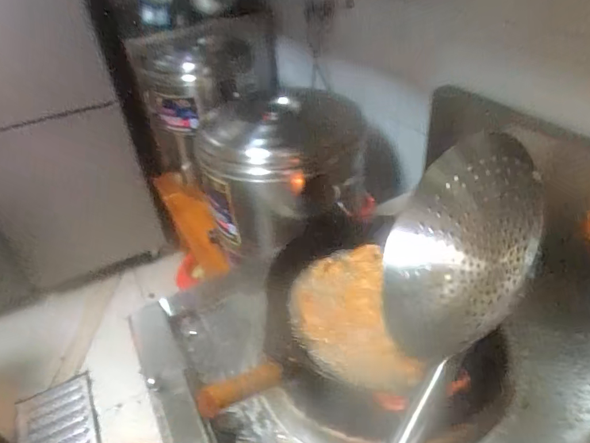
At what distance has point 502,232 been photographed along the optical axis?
52.9cm

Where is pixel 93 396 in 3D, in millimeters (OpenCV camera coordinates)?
(-695, 604, 1494)

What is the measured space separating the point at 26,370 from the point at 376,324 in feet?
4.780

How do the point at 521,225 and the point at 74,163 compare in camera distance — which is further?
the point at 74,163

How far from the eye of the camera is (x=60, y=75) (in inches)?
64.06

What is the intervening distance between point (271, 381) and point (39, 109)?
1.692 meters

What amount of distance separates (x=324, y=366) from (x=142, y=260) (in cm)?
151.9

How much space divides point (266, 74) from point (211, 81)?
0.165m

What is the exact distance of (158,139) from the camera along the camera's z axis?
141.0cm

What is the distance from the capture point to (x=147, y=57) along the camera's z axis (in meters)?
1.281

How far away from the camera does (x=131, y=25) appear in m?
1.283

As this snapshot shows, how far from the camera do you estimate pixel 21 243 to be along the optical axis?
7.026 ft

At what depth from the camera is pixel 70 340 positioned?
1.658m

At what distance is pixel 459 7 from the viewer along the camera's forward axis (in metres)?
0.793

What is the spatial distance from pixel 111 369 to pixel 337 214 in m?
1.106

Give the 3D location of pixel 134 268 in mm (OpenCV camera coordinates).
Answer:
(-707, 209, 1905)

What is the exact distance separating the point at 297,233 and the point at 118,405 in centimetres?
93.1

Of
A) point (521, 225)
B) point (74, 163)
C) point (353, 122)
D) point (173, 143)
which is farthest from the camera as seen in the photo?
point (74, 163)

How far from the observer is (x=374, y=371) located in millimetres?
622

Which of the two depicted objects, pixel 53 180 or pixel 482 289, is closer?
pixel 482 289

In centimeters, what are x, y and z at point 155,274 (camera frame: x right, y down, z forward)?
(-60.2, 22.7, 187.0)

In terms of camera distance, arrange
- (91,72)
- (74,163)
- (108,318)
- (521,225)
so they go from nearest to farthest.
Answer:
(521,225)
(91,72)
(108,318)
(74,163)

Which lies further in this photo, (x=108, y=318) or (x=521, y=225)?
(x=108, y=318)
